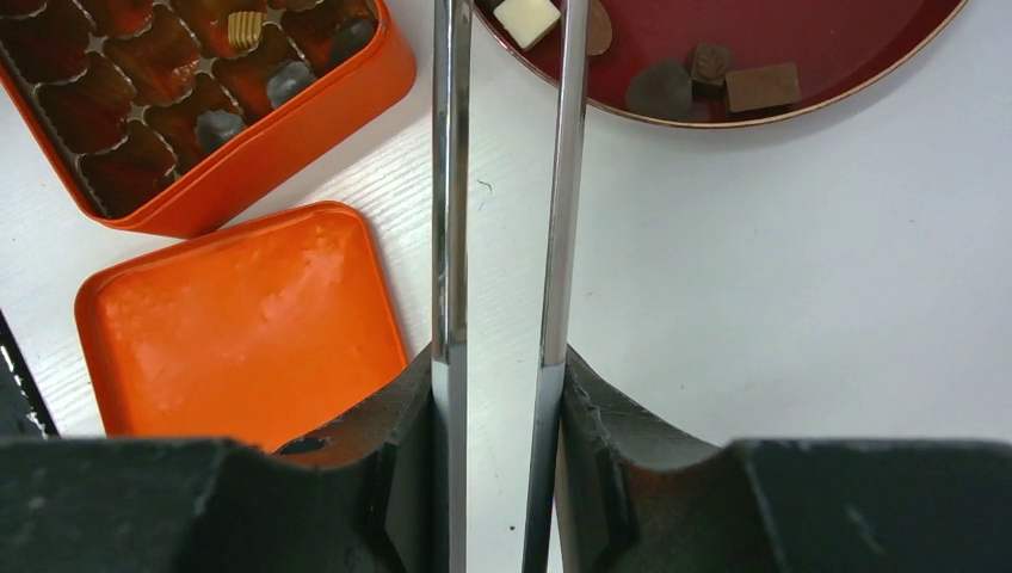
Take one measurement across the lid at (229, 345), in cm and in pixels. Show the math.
True span ≈ 18.6 cm
Opposite edges: (94, 386), (386, 298)
Span in pixels = √((386 - 94)² + (386 - 298)²) = 305 px
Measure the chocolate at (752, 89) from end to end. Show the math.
True span ≈ 3.7 cm
Opposite edges: (727, 93), (798, 82)
Span in pixels = √((798 - 727)² + (93 - 82)²) = 72 px
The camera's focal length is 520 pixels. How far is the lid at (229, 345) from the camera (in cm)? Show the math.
Distance = focal length × true span / span in pixels = 520 × 18.6 / 305 = 31.7 cm
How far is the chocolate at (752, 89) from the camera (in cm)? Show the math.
Distance = focal length × true span / span in pixels = 520 × 3.7 / 72 = 26.7 cm
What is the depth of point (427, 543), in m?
0.100
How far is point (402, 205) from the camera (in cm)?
30.0
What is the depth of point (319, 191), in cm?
30.5
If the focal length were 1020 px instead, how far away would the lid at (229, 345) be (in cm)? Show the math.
Distance = focal length × true span / span in pixels = 1020 × 18.6 / 305 = 62.2 cm
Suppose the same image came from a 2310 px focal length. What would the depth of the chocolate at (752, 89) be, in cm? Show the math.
Distance = focal length × true span / span in pixels = 2310 × 3.7 / 72 = 118.7 cm
